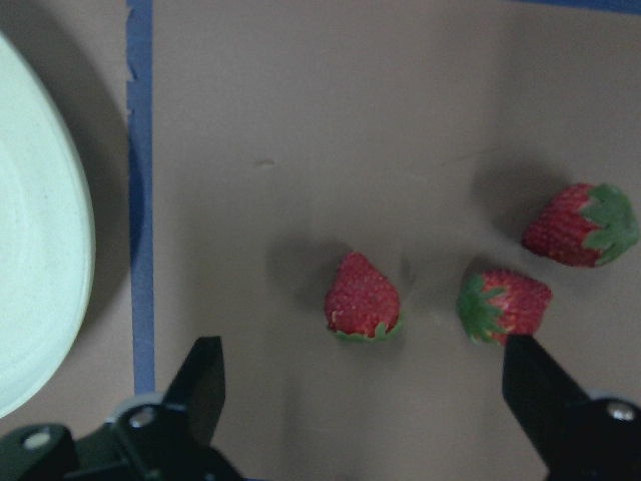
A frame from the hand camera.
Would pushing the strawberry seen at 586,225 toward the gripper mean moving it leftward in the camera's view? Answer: yes
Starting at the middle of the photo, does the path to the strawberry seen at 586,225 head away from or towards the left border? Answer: away from
